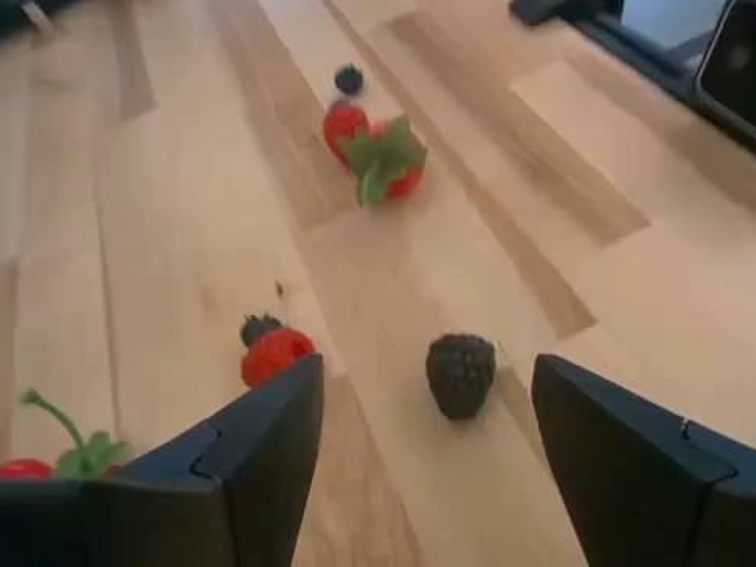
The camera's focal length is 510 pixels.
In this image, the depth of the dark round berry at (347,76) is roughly 27.6cm.
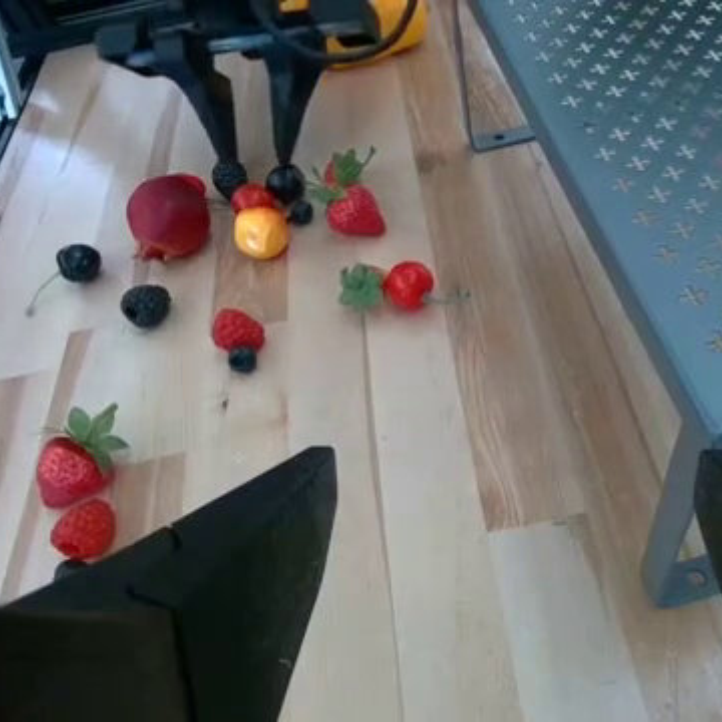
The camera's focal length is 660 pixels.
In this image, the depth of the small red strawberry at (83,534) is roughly 28.5cm.
